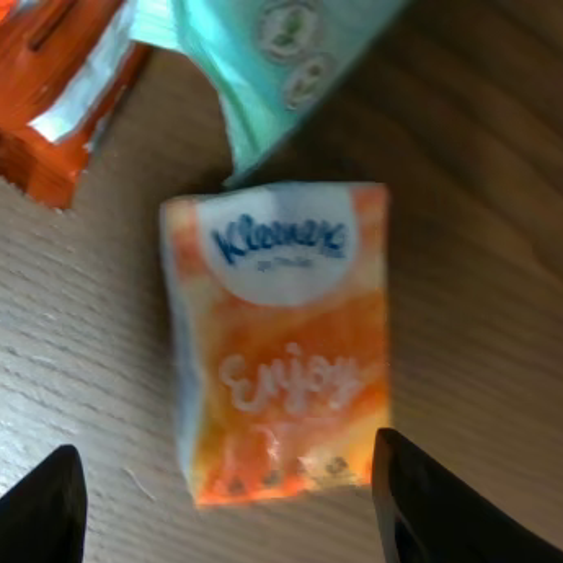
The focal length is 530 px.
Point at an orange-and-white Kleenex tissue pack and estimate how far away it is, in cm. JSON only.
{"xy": [274, 247], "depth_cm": 11.3}
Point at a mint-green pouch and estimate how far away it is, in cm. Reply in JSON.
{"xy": [274, 49], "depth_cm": 10.7}
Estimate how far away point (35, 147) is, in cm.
12.2
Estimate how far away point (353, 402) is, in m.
0.120
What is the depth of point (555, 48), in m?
0.153
